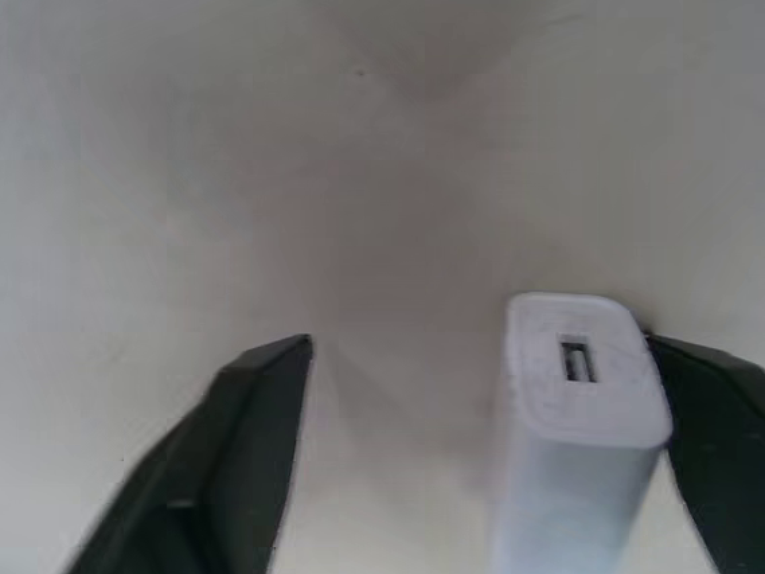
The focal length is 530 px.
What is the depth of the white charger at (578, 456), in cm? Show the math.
Actual size ≈ 2.3 cm
Opposite edges: (500, 451), (656, 461)
Size in the image = √((656 - 500)² + (461 - 451)²) = 156 px
Depth = focal length · actual size / size in the image = 530 · 2.3 / 156 = 7.8 cm
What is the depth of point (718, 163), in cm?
8.4
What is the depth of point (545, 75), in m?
0.08
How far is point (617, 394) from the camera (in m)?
0.08
